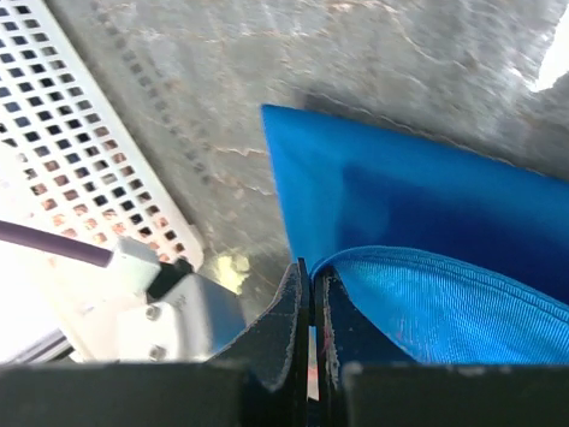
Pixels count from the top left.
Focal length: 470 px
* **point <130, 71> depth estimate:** 29 cm
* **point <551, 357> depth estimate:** 12 cm
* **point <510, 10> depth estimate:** 10 cm
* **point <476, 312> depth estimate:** 13 cm
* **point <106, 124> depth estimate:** 33 cm
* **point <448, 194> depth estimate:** 13 cm
